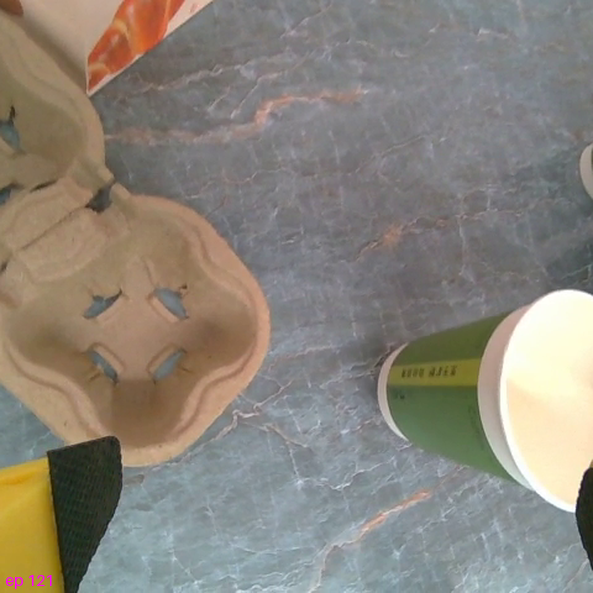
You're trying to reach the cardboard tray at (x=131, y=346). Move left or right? left
